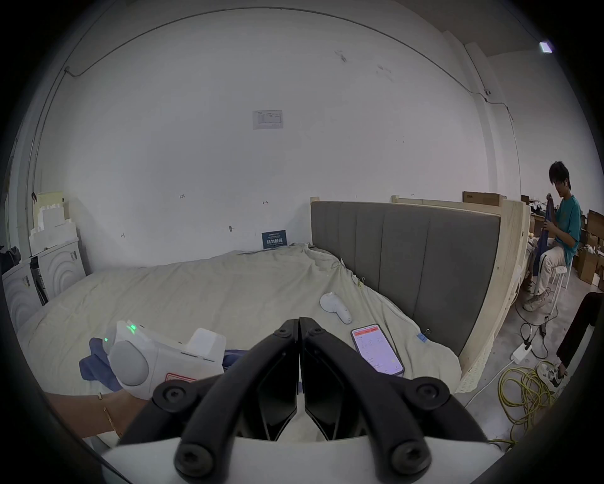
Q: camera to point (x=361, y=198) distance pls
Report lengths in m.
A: Looks like 1.418 m.
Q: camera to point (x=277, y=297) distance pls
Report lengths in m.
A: Looks like 0.590 m.
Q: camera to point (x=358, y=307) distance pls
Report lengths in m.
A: Looks like 0.496 m.
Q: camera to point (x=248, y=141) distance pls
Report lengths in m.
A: Looks like 1.108 m.
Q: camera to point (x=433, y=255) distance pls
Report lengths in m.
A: Looks like 0.316 m.
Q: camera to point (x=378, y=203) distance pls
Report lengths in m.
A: Looks like 0.522 m.
